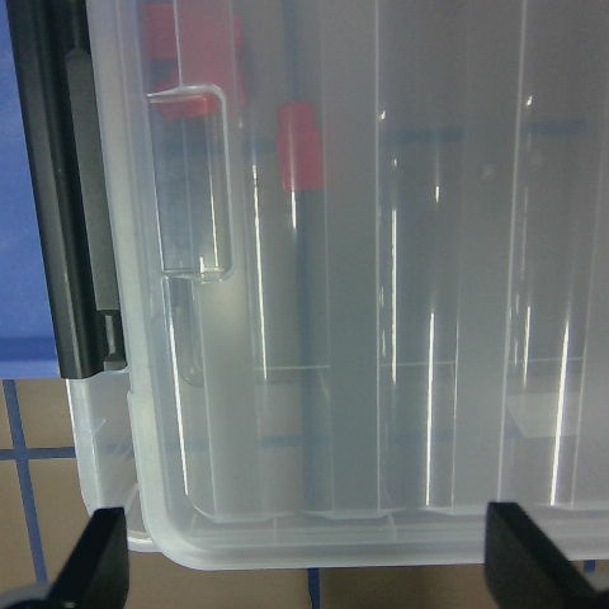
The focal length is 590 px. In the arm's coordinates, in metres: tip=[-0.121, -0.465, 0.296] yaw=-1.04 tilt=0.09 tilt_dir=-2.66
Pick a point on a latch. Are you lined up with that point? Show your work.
Latch: at (78, 254)
Spot straight below the gripper: (277, 302)
Error right in the image ~ -0.094 m
Error up in the image ~ 0.059 m
Image right, in the arm's axes = (cos(yaw), sin(yaw)) = (cos(-1.04), sin(-1.04)) = (0.506, -0.862)
Image up, in the arm's axes = (-sin(yaw), cos(yaw)) = (0.862, 0.506)
Move = error right * image right + error up * image up = -0.094 * (0.506, -0.862) + 0.059 * (0.862, 0.506) = (0.003, 0.111) m
Goal = tip + move = (-0.121, -0.465) + (0.003, 0.111) = (-0.118, -0.354) m
Length of the move = sqrt(0.003**2 + 0.111**2) = 0.111 m
Lined up (within 0.02 m)? 0.111 >= 0.02, so no
